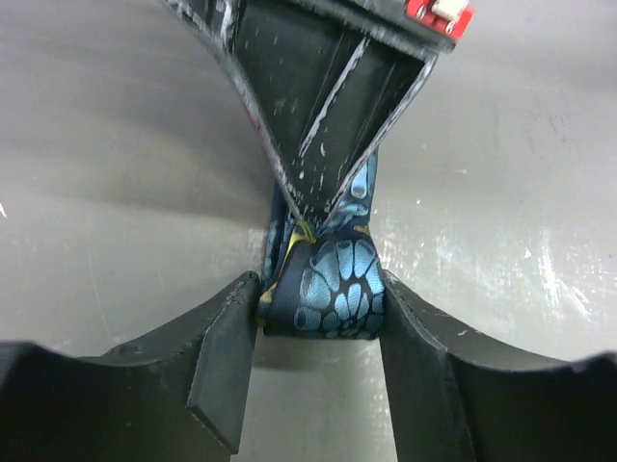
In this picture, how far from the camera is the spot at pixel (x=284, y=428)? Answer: 0.144 m
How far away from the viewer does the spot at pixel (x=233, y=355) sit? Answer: 0.106 m
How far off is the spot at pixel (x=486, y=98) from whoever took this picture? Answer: 0.218 m
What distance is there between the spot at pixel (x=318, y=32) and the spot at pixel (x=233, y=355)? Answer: 0.098 m
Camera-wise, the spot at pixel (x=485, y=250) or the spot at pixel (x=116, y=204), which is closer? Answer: the spot at pixel (x=116, y=204)
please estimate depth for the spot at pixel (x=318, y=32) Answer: 0.112 m
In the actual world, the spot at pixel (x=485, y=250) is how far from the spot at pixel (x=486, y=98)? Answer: 0.094 m
